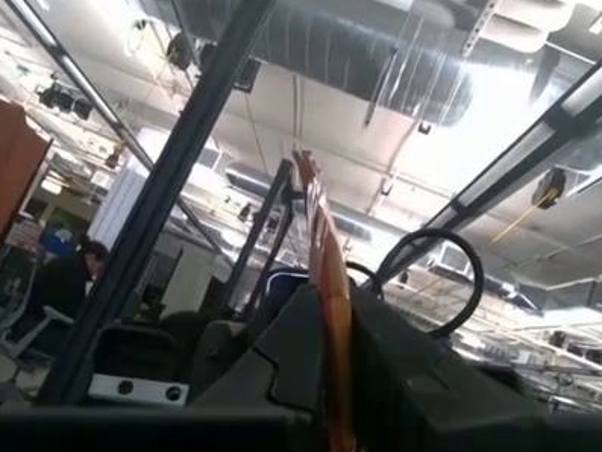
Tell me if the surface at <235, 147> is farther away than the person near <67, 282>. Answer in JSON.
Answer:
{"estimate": true}
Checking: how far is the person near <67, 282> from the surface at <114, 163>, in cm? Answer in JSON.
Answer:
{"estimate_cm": 201.8}
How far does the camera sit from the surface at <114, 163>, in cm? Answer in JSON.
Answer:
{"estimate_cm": 475.9}
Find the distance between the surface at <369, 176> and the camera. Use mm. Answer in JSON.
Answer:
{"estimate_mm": 4097}
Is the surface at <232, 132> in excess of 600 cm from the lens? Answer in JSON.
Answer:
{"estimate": false}
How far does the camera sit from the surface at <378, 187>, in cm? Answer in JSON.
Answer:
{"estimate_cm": 421.3}
